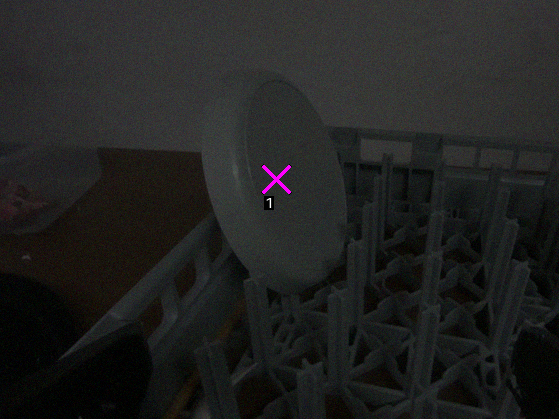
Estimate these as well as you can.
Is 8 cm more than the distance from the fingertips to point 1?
No.
